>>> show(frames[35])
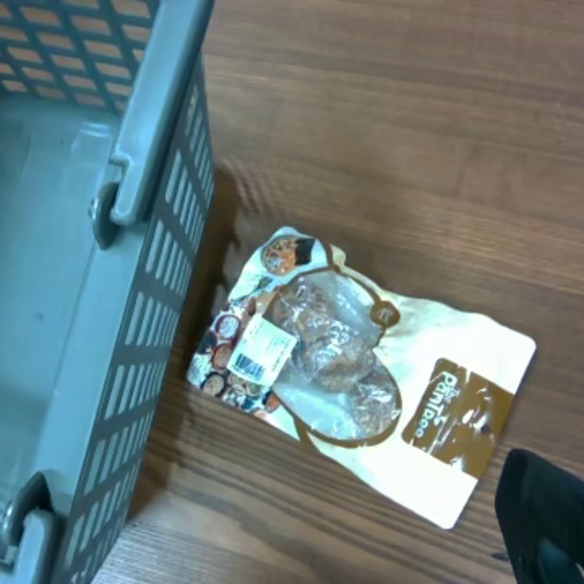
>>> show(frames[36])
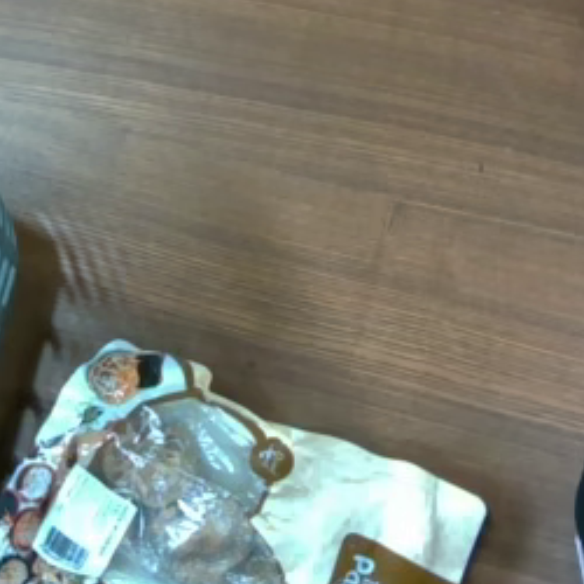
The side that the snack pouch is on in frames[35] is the right.
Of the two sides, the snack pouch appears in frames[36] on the left.
